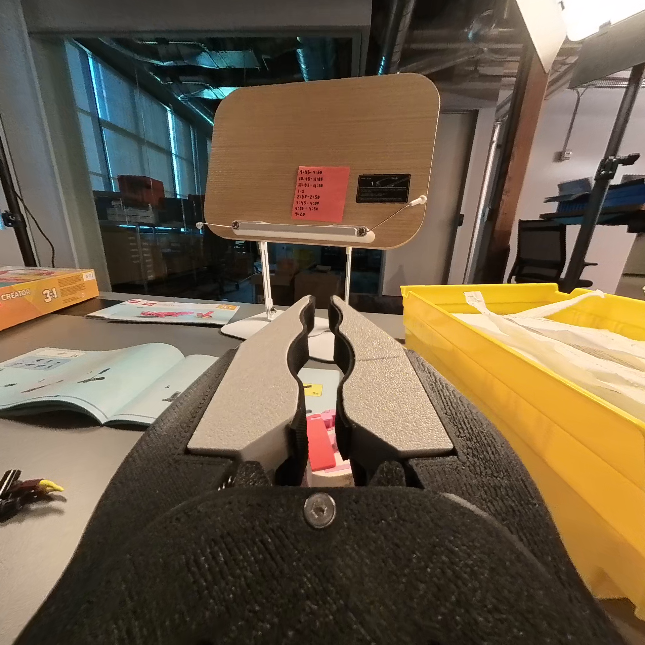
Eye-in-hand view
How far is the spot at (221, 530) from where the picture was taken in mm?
47 mm.
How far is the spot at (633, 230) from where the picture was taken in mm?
1513 mm.
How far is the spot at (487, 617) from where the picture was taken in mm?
39 mm.
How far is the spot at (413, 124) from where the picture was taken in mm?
360 mm.
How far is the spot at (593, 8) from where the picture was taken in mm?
460 mm.
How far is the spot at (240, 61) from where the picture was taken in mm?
3123 mm.
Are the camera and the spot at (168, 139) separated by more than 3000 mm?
Yes.
